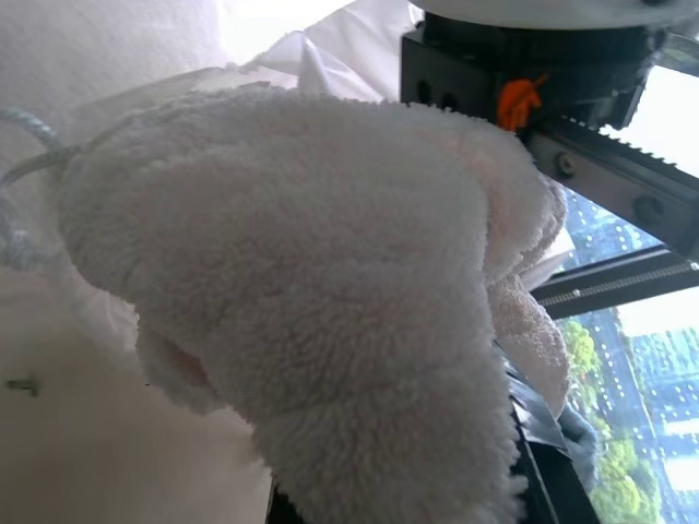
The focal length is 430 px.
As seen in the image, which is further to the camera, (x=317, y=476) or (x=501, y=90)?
(x=501, y=90)

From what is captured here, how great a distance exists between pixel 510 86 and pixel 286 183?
62 millimetres

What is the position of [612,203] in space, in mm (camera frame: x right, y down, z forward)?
(60, -14, 96)

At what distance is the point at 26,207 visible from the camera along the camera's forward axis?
0.141 metres

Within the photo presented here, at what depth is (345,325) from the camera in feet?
0.171

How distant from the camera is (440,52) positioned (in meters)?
0.104

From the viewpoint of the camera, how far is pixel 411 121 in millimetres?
76

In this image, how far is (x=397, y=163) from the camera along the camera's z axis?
64 millimetres

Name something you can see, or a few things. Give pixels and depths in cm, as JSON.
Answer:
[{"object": "cream towel", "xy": [328, 317], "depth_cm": 5.3}]

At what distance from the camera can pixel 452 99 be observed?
104mm

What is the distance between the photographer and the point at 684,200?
3.33 inches

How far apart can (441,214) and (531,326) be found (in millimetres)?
65

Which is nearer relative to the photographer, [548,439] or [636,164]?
[548,439]

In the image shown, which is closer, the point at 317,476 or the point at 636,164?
the point at 317,476

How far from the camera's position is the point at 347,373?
5.3cm

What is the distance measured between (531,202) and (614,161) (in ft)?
0.075

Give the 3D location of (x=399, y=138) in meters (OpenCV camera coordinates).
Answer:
(0.009, -0.020, 0.068)
